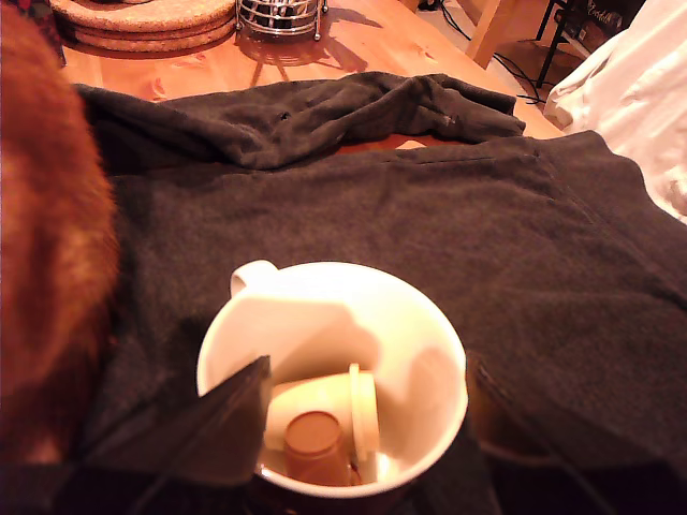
nearer the camera? the surface at column 520, row 38 or the cream-white coffee capsule near column 323, row 396 the cream-white coffee capsule near column 323, row 396
Give the depth of the surface at column 121, row 354 relative to the camera. 0.227 meters
What's nearer the camera in this picture, the surface at column 243, row 193 or the small brown capsule near column 313, row 444? the small brown capsule near column 313, row 444
